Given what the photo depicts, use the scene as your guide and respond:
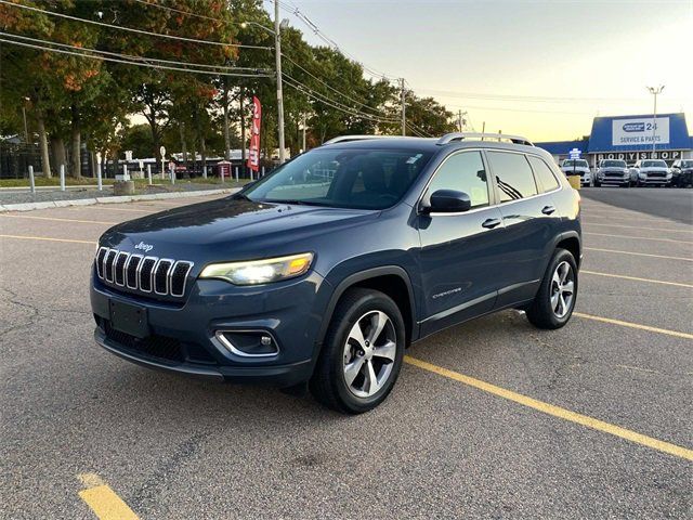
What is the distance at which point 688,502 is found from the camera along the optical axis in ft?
9.31

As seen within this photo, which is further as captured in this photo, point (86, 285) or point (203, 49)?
point (203, 49)

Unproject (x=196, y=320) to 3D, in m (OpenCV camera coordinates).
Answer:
(-0.79, 0.32, 3.13)

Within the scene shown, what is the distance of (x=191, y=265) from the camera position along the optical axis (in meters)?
3.19

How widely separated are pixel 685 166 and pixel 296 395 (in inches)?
1726

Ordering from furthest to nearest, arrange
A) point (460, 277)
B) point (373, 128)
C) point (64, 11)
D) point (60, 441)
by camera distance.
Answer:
point (373, 128), point (64, 11), point (460, 277), point (60, 441)

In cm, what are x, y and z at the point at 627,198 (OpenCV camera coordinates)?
(1268, -276, 2695)

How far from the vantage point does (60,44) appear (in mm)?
23250

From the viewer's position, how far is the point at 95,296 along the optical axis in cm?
371

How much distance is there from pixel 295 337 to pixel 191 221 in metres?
1.11

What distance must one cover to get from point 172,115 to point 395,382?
47.4 m

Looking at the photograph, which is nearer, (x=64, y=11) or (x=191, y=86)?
(x=64, y=11)

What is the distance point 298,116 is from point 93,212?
1563 inches

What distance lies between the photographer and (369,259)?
3559 mm

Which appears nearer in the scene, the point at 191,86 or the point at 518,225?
the point at 518,225

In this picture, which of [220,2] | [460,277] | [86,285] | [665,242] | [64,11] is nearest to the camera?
[460,277]

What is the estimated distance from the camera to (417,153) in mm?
4457

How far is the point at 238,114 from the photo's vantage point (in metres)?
50.3

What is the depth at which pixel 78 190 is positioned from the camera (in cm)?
2350

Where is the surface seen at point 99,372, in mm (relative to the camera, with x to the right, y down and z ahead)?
(-1776, 805, 4289)

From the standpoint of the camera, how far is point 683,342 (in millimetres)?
5293

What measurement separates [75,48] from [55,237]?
16.3 meters

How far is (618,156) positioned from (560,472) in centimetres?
7730
